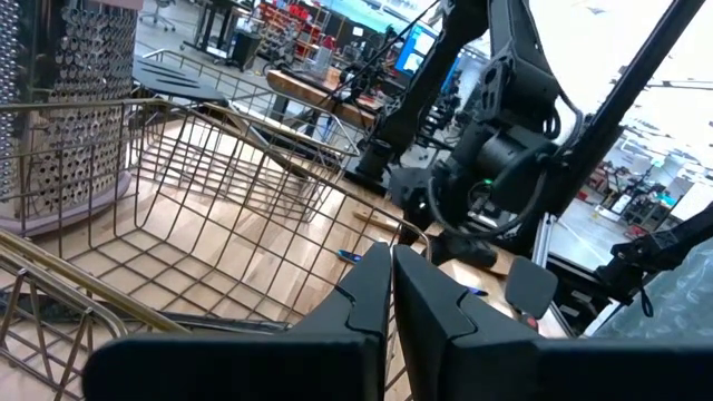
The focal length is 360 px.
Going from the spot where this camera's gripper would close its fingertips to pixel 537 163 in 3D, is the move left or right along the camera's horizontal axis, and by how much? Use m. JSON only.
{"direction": "right", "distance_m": 0.157}

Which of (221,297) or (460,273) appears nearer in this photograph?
(221,297)

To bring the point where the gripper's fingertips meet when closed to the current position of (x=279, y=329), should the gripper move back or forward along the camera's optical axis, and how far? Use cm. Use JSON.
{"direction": "forward", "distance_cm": 19.9}

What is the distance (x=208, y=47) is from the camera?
378.2cm

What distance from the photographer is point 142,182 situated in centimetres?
42.6

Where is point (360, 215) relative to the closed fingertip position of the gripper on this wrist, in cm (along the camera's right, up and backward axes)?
(-0.9, -0.2, -49.7)

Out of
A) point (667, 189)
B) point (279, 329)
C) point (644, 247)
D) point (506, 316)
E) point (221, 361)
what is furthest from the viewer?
point (667, 189)

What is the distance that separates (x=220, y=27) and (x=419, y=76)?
3.84 meters

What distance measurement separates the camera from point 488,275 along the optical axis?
67.0 centimetres

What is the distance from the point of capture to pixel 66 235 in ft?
1.03

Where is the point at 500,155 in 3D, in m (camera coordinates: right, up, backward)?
(0.138, 0.047, -0.351)

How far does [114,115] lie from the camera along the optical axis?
326 millimetres

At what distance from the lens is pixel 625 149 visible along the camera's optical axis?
3639 mm

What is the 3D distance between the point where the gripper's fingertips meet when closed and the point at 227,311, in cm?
25.9

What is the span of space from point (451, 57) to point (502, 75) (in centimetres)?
27.8

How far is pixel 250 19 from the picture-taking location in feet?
11.95

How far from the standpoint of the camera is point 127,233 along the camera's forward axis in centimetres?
34.7

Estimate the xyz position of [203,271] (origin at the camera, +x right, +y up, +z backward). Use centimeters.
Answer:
(-15.3, -6.7, -35.2)

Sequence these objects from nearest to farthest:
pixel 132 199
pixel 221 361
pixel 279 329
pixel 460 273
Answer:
pixel 221 361 < pixel 279 329 < pixel 132 199 < pixel 460 273

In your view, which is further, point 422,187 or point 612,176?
point 612,176

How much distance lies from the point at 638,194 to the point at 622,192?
0.461 ft

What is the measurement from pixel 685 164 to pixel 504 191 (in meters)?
4.21

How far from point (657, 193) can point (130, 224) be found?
4.43 meters

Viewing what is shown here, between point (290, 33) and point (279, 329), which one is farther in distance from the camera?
point (290, 33)

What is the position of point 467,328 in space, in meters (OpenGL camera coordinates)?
(0.018, -0.021, -0.061)

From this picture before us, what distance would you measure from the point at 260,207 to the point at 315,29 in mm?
3512

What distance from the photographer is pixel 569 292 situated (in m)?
0.85
